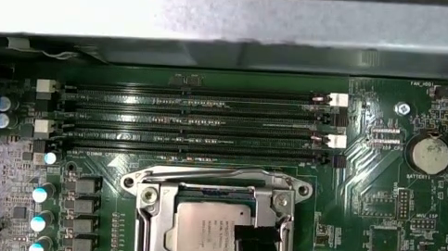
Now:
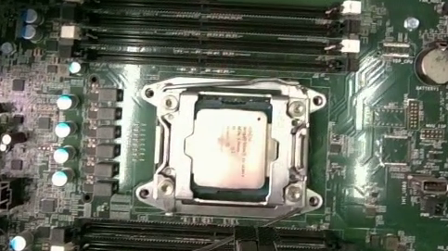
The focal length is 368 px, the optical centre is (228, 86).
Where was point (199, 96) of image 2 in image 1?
[180, 188]
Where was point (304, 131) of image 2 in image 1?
[289, 224]
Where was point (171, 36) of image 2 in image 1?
[151, 123]
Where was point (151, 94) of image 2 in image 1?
[131, 183]
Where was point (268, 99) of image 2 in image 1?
[251, 191]
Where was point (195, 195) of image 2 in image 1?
out of view
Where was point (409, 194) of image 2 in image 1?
out of view
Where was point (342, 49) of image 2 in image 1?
[329, 143]
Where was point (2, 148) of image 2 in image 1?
out of view
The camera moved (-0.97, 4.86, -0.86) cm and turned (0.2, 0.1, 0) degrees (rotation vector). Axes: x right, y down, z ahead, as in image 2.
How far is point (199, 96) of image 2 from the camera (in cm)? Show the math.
Match in image 1: (180, 188)
Lens distortion: small
Without the rotation = (180, 188) rotated by (-0.2, -0.1, 0) degrees = (179, 189)
Shift in y = 189 − 96 = 93 px
Pixels from centre = 189 − 86 = 103 px
Depth = (focal length × move down − pixels from centre × move ahead) / shift = (368 × 4.86 − 103 × (-0.86)) / 93 = (1788.48 − (-88.58)) / 93 = 1877.06 / 93 = 20.2 cm
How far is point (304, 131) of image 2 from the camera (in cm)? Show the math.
Match in image 1: (289, 224)
Lens distortion: small
Without the rotation = (289, 224) rotated by (-0.2, -0.1, 0) degrees = (288, 225)
Shift in y = 225 − 131 = 94 px
Pixels from centre = 225 − 86 = 139 px
Depth = (focal length × move down − pixels from centre × move ahead) / shift = (368 × 4.86 − 139 × (-0.86)) / 94 = (1788.48 − (-119.54)) / 94 = 1908.02 / 94 = 20.3 cm
